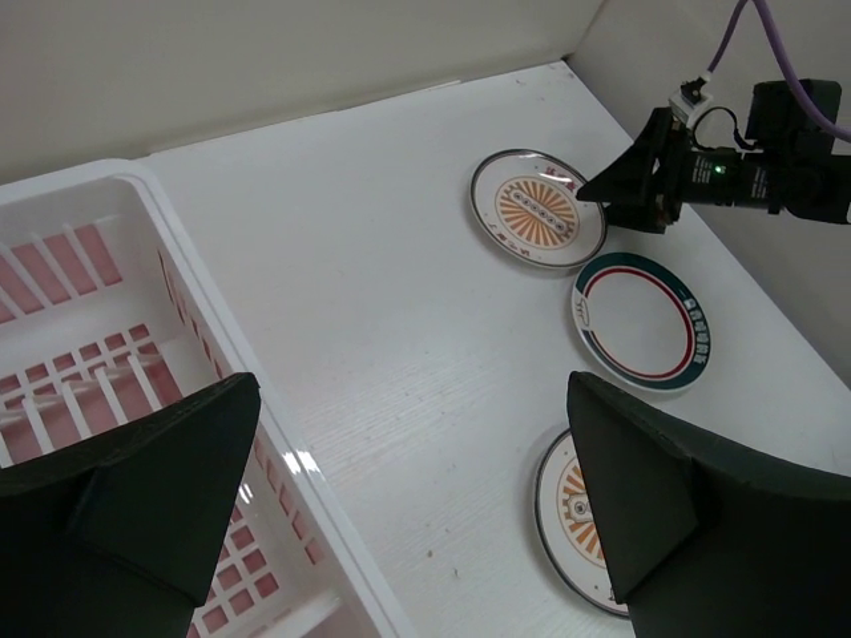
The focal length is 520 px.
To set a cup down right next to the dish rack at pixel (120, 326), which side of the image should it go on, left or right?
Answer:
left
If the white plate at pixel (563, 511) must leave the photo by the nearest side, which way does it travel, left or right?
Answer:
right
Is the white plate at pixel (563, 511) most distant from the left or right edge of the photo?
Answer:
left
